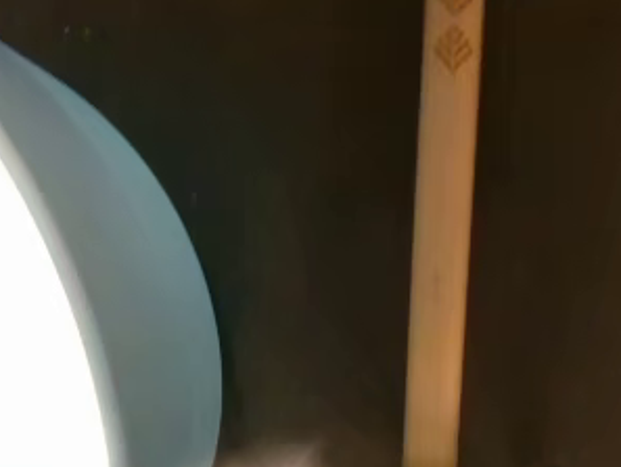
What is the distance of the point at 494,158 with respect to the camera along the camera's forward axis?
3.82 inches

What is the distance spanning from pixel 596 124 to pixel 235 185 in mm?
55

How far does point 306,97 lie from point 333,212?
0.02 meters

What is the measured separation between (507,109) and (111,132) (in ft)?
0.19

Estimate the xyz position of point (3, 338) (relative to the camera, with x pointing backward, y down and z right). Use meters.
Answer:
(-0.111, 0.016, -0.045)

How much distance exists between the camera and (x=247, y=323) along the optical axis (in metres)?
0.11

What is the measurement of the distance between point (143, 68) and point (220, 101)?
0.53 inches

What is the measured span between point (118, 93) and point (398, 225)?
4.8 cm

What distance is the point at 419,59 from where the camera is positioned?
99 millimetres

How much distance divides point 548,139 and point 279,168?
0.134 feet

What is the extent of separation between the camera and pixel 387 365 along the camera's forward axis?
104mm

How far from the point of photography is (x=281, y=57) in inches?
4.17

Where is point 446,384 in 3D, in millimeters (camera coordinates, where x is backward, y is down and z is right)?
(-85, 19, 17)

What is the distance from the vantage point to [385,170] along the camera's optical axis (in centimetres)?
10.2

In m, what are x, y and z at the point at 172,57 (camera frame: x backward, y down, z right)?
(-0.111, -0.026, -0.020)

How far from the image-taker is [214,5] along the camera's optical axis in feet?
0.36

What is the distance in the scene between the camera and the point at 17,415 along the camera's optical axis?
11.3 centimetres

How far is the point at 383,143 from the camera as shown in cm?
10.2
